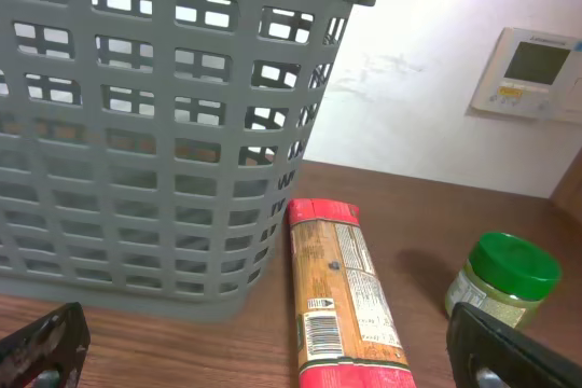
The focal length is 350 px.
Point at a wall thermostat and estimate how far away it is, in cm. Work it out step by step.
Position in the image: (537, 77)
Edges: (539, 118), (552, 35)
Span in pixels = sqrt((552 - 539)**2 + (118 - 35)**2) = 84 px
True span ~ 12.8 cm
Depth = focal length * true span / span in pixels = 350 * 12.8 / 84 = 53.3 cm
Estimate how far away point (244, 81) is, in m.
0.169
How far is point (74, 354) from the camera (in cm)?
8.9
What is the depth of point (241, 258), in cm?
25.7
